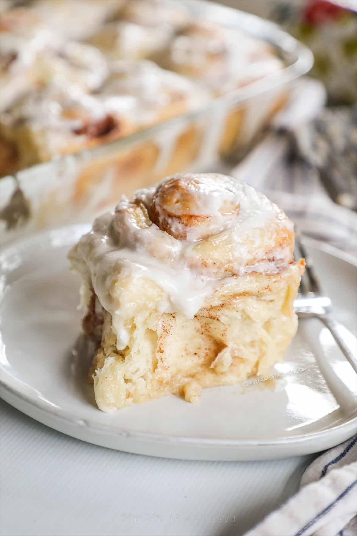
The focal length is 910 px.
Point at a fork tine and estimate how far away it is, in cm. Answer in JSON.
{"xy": [308, 267], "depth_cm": 36.7}
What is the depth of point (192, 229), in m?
0.298
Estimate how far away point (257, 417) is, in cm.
29.0
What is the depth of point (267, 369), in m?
0.314
